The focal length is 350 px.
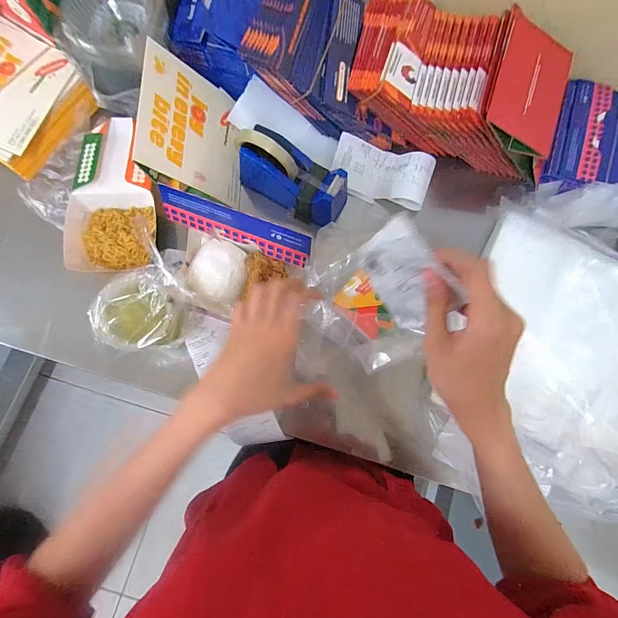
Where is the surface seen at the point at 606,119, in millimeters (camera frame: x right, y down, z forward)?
(467, -296, 555)

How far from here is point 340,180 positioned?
18.80 inches

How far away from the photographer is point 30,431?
128.9 cm

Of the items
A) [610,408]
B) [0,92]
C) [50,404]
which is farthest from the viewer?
[50,404]

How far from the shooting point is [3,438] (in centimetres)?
115.2

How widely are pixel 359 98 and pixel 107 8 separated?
0.380 m

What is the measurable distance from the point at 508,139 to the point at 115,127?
1.876 feet

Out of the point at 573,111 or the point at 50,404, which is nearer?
the point at 573,111

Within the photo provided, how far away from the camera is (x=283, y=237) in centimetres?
38.8

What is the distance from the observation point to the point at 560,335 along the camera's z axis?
1.573 ft

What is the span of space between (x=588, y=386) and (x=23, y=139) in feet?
2.823

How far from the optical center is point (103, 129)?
1.768ft

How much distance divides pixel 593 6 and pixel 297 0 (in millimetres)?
418

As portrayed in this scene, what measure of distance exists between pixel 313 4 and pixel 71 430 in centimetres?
158.5

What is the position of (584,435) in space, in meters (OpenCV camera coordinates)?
(0.364, 0.168, 0.453)

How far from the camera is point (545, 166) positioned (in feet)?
1.801

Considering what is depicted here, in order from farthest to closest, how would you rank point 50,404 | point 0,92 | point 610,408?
point 50,404 → point 0,92 → point 610,408

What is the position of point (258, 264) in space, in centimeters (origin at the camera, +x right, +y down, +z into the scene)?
(-6.9, -6.1, 48.6)

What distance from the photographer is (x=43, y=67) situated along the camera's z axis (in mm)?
533

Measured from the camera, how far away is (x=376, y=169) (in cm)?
55.1

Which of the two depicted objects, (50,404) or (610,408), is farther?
(50,404)

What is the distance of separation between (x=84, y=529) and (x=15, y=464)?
1.387 m

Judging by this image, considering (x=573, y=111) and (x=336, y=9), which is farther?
(x=573, y=111)
